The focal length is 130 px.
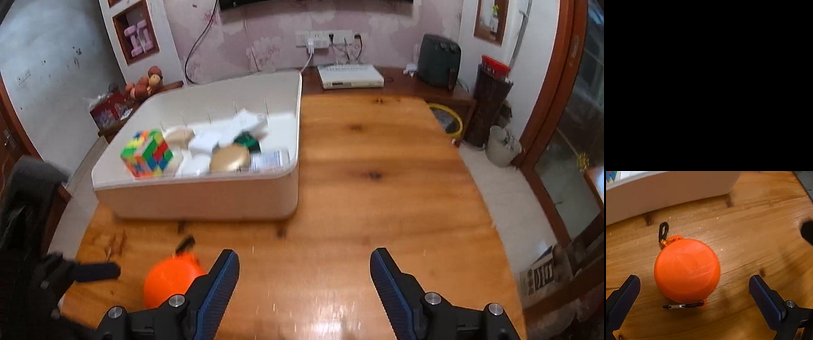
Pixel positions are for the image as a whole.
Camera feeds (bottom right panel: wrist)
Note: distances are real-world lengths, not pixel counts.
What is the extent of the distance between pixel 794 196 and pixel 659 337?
0.400 metres

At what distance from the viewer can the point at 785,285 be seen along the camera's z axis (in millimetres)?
201

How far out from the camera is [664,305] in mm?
149

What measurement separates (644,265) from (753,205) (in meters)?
0.209

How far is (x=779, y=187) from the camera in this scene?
9.89 inches

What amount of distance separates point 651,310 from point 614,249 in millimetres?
105

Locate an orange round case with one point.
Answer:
[686,268]

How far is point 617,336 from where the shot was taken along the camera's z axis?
13.2 centimetres

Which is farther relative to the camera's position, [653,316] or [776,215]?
[776,215]

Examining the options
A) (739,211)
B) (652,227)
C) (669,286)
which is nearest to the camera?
(669,286)

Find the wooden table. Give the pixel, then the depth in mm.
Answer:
(756,232), 208 mm

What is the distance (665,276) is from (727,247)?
103 mm

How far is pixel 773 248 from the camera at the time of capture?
0.210 metres

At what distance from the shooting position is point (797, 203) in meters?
0.253

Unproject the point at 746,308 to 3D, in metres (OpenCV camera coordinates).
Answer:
(0.057, 0.079, 0.181)

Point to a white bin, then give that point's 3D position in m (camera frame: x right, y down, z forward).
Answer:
(650, 198), at (-0.074, -0.071, 0.142)

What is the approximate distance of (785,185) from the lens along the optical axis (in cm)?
25.9

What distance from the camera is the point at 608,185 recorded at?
0.290 ft

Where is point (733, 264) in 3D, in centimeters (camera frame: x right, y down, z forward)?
(3.5, 1.3, 18.9)

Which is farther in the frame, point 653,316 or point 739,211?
point 739,211
